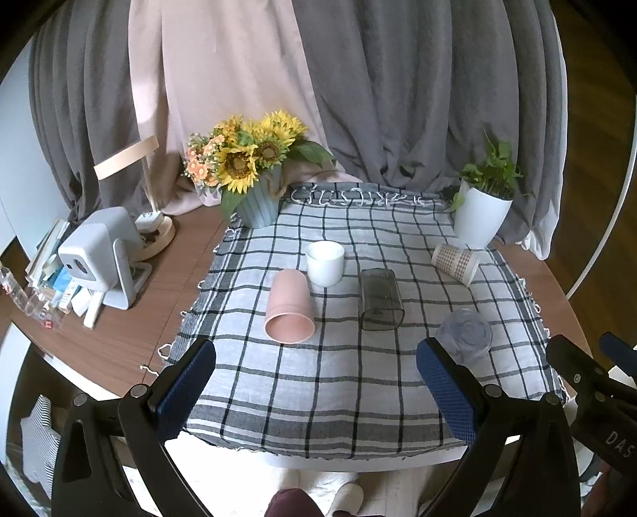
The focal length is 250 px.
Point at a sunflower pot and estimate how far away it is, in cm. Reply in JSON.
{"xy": [257, 208], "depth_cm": 55.1}
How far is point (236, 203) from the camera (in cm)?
44.2
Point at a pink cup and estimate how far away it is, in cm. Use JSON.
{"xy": [288, 311], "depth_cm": 32.4}
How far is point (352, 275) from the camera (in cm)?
47.2
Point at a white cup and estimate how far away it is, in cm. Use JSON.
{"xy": [323, 255], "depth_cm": 44.0}
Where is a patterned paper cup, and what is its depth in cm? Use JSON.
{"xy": [458, 263], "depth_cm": 41.6}
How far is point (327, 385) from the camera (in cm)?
31.6
